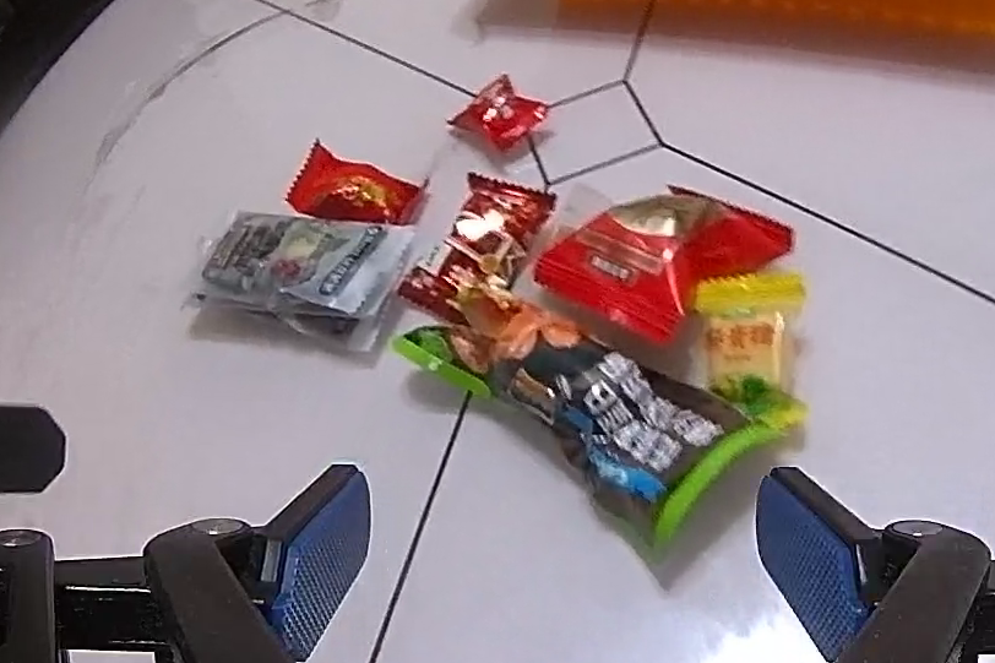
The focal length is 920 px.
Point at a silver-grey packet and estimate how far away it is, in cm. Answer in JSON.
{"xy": [302, 275], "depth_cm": 30.2}
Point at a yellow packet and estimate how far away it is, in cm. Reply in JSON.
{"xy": [749, 337], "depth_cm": 25.0}
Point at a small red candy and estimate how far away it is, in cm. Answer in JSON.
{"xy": [500, 115], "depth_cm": 34.8}
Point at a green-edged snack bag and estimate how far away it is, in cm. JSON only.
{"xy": [626, 420], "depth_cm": 23.6}
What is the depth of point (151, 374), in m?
0.323
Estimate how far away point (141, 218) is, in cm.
39.3
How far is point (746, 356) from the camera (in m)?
0.248
